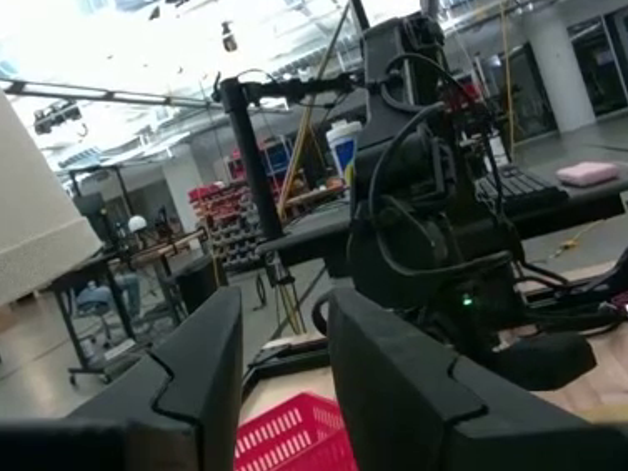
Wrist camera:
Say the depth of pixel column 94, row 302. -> 3.766 meters.
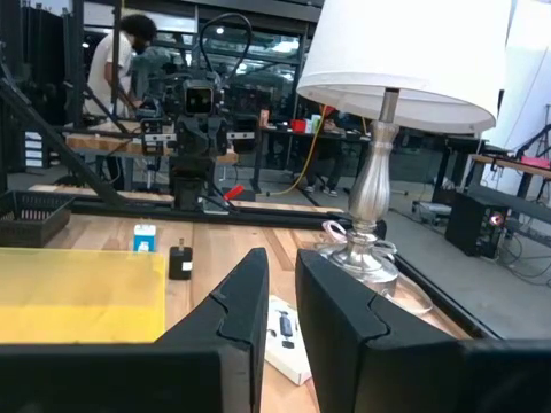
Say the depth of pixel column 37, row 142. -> 1.691 meters.
